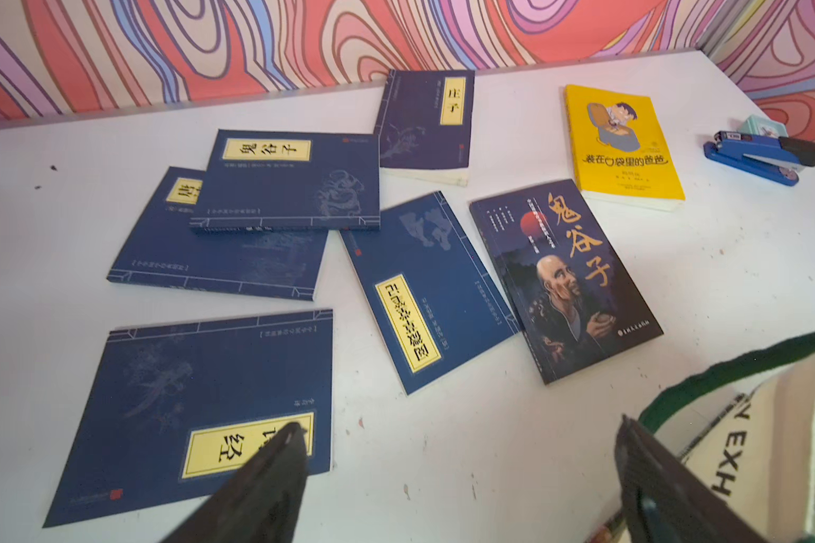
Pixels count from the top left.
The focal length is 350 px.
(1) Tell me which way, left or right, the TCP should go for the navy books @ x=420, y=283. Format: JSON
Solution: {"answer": "left"}
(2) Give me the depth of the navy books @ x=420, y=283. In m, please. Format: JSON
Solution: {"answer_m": 0.379}
